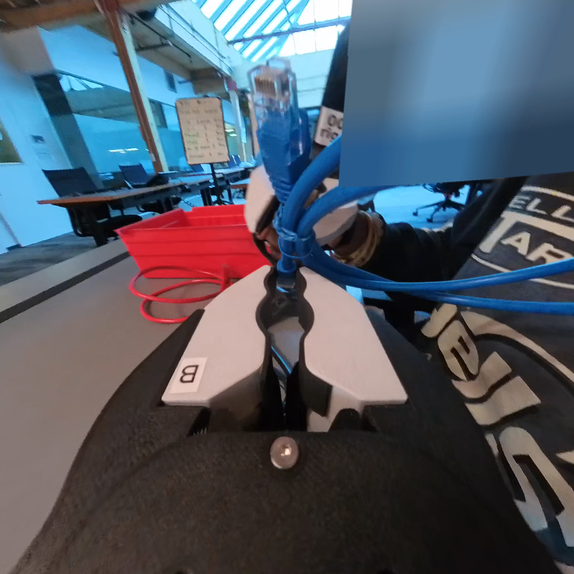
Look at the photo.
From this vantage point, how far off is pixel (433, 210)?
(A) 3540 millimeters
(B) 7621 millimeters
A
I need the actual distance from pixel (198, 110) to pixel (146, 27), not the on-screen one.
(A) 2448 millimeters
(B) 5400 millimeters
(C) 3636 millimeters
B
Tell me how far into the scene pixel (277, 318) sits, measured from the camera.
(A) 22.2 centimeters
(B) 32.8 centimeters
B
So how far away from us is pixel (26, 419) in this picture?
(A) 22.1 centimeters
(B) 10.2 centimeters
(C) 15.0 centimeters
A
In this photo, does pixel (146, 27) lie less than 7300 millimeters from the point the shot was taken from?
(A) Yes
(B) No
A
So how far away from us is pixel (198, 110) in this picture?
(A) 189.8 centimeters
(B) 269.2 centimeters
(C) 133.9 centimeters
C
